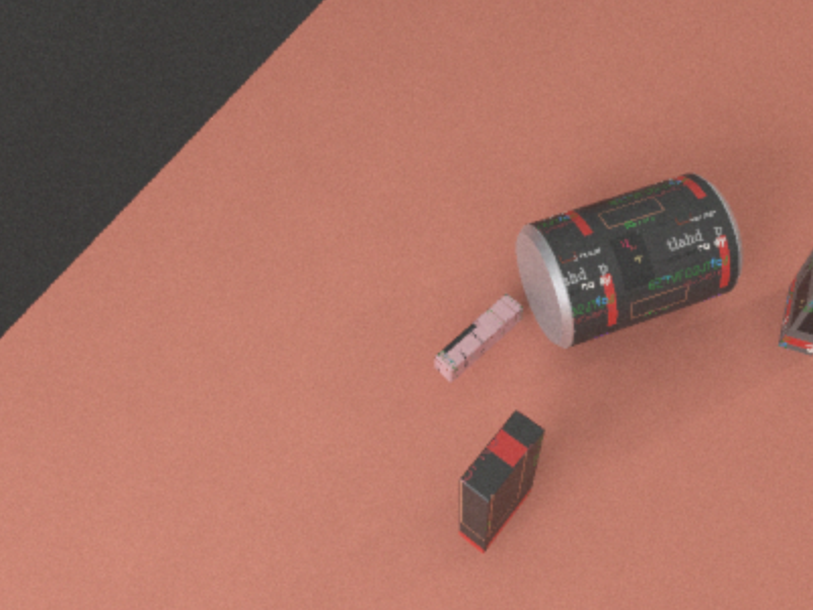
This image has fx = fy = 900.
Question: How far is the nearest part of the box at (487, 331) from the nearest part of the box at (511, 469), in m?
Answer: 0.062

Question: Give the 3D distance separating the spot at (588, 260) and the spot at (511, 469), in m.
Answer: 0.132

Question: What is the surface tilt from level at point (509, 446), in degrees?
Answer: 0

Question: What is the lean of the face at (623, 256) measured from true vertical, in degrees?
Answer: 67

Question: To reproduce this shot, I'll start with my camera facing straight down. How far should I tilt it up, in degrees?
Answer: 29

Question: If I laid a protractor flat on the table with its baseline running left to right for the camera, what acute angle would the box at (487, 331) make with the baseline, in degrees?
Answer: 43

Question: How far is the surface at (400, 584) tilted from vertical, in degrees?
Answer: 90

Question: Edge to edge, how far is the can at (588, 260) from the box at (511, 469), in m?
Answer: 0.072

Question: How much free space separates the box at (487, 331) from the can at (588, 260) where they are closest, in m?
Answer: 0.007

